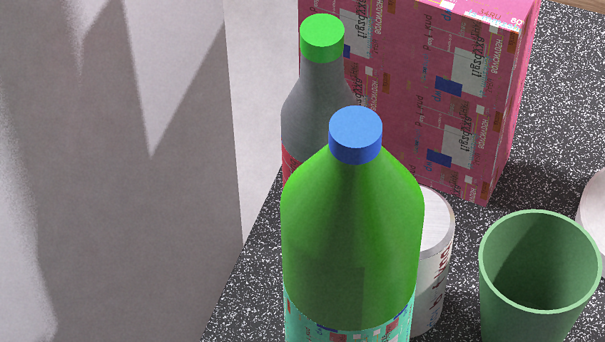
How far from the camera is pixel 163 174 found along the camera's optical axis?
1.359m

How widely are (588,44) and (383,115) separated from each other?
0.813ft

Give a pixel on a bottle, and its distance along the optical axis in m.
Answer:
(350, 238), 0.751 m

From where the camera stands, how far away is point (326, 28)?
2.859 feet

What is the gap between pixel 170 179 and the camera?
4.552 feet

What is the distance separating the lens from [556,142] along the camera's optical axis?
1103 mm

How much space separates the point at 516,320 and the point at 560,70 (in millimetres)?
323

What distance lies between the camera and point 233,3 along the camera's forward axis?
6.766 ft

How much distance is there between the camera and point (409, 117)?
1.016m

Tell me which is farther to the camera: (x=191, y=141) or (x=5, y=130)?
(x=191, y=141)

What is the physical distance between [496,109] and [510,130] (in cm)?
7.9

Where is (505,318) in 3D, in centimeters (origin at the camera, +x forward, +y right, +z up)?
(91.1, 14.3, -10.4)

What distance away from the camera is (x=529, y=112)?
112.2 centimetres

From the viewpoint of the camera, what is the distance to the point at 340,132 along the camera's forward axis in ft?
2.360

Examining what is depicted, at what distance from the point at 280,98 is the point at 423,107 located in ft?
3.145

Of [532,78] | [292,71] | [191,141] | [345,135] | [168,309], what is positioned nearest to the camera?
[345,135]

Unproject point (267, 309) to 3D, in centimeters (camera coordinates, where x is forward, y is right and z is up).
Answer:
(101.0, -2.8, -10.8)

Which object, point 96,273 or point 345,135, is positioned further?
point 96,273
